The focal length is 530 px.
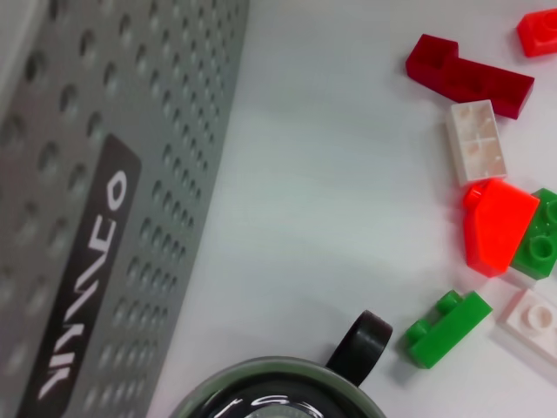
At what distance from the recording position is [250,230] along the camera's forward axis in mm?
211

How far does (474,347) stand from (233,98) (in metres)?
0.136

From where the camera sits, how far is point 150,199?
0.132 metres

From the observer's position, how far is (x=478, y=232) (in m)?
0.197

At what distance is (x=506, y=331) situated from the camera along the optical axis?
0.655 feet

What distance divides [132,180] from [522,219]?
14.6 cm

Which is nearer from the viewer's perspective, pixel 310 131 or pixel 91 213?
pixel 91 213

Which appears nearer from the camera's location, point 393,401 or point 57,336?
point 57,336

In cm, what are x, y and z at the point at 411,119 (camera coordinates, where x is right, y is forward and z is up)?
(5.8, 22.1, 3.9)

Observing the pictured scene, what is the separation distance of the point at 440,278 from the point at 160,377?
0.112 m

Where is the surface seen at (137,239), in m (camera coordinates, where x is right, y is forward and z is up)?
(-0.033, 0.130, -0.006)

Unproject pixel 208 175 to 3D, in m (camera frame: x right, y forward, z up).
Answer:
(-0.023, 0.190, 0.013)

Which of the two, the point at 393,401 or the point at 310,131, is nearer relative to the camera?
the point at 393,401

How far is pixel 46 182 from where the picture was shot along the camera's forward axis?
0.274 feet

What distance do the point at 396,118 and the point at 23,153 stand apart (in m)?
0.173

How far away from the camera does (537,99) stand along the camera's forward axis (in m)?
0.221

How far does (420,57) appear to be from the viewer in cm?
21.7

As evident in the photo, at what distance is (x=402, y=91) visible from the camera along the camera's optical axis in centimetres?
22.4

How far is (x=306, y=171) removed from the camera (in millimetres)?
217

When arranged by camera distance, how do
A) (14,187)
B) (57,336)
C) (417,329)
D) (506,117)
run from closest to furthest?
(14,187) < (57,336) < (417,329) < (506,117)

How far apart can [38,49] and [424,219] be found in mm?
168

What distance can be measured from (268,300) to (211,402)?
0.052 meters

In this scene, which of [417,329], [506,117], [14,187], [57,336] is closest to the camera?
[14,187]
